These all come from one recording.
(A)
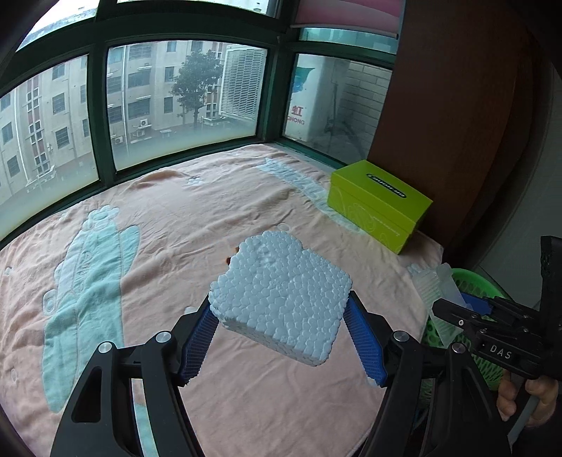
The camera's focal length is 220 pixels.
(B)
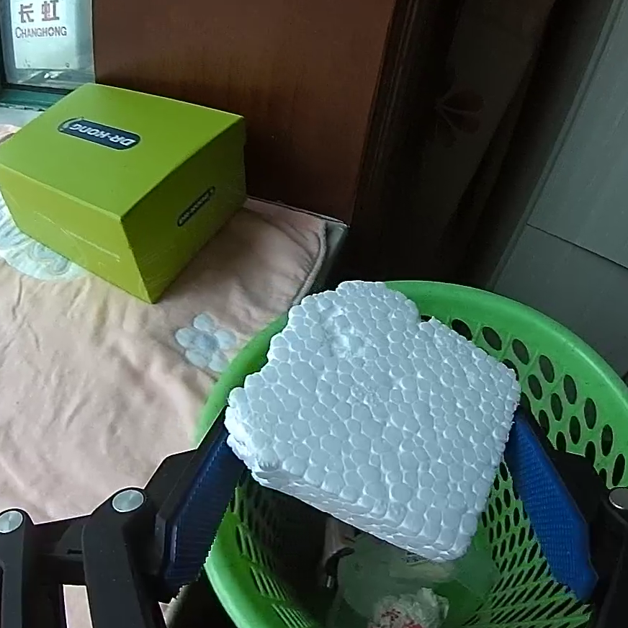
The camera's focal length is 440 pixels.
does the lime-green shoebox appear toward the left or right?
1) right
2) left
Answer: 2)
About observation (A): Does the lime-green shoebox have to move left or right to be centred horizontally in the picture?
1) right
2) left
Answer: 2)
